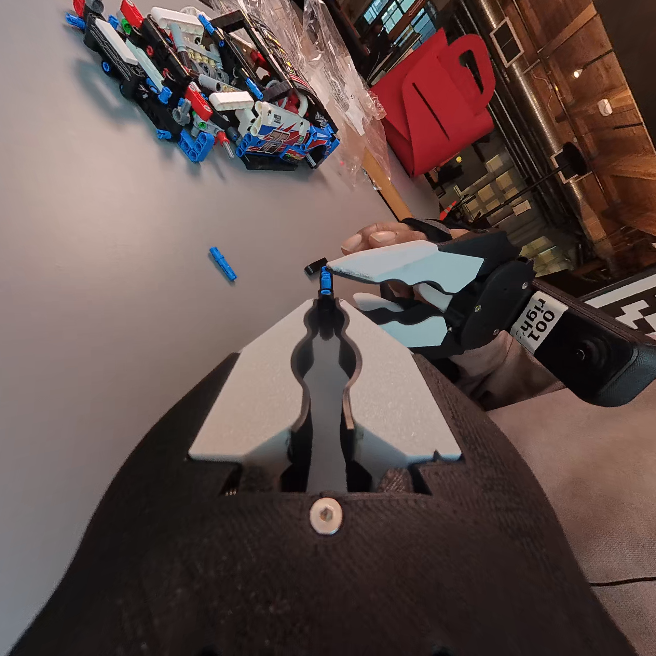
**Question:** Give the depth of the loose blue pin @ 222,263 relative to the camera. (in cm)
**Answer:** It's roughly 17.9 centimeters from the lens.

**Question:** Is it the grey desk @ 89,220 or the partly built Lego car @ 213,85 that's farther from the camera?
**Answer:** That would be the partly built Lego car.

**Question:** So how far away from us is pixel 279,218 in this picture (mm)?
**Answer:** 264 millimeters from the camera.

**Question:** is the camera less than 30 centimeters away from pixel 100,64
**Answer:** Yes

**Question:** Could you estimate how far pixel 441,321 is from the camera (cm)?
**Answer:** The depth is 19.6 centimeters.

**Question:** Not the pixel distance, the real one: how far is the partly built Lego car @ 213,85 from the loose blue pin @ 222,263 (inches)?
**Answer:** It comes to 5.7 inches.

